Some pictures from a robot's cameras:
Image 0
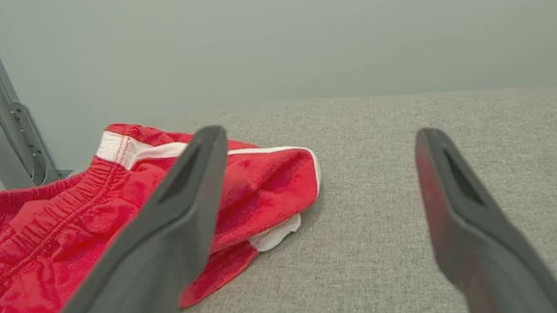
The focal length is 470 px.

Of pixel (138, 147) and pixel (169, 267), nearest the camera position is pixel (169, 267).
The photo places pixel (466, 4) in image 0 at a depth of 25 inches.
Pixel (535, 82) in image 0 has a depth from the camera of 26 inches.
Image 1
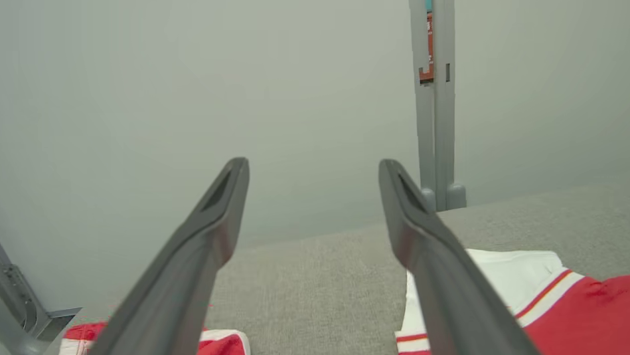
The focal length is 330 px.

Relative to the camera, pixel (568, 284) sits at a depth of 11 inches.
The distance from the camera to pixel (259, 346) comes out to 11 inches.
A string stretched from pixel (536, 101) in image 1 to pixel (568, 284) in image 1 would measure 20 inches.
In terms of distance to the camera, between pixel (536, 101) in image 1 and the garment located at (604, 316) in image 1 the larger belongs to pixel (536, 101) in image 1.
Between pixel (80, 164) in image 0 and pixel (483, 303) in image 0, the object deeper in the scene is pixel (80, 164) in image 0.
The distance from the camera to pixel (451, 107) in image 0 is 15 inches.
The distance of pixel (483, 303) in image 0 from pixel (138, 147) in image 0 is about 11 inches.
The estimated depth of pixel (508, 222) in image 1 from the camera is 15 inches.
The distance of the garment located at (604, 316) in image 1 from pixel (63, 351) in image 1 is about 16 inches.
